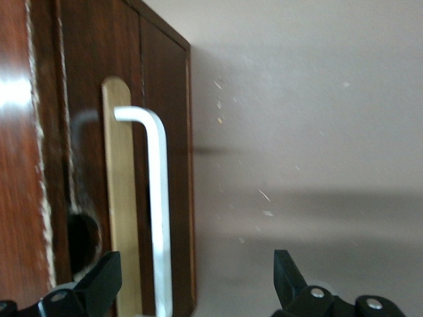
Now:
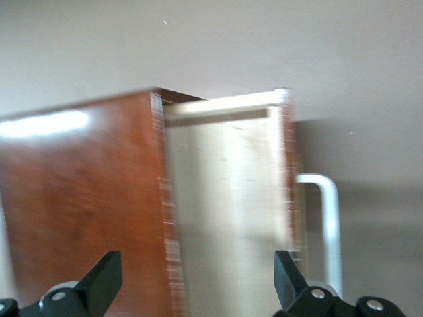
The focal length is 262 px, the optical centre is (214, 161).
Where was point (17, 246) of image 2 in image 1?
out of view
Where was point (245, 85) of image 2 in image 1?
[212, 15]
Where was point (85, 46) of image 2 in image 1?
out of view
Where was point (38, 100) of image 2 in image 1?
out of view
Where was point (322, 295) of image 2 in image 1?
on the gripper
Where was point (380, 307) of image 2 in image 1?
on the gripper
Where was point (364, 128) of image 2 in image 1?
[361, 79]
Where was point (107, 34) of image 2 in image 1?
out of view
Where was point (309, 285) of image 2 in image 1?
on the gripper
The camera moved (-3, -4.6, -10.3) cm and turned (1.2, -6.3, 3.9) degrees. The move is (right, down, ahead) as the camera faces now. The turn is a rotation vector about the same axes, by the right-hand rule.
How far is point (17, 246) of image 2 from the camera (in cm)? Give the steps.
In image 1: out of view, so can't triangulate
Depth ≈ 33.1 cm
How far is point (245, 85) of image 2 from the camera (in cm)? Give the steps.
In image 1: (212, 15)
Lens distortion: small
Corrected for the turn = (212, 15) rotated by (-1.2, 6.3, -3.9) degrees = (231, 21)
Parallax in y = 21 - 85 = -64 px
Pixels from centre = 21 - 161 = -140 px
Depth = (focal length × move down - pixels from centre × move ahead) / parallax = (262 × (-4.6) - (-140) × (-10.3)) / (-64) = (-1205.2 - 1442) / (-64) = -2647.2 / (-64) = 41.4 cm
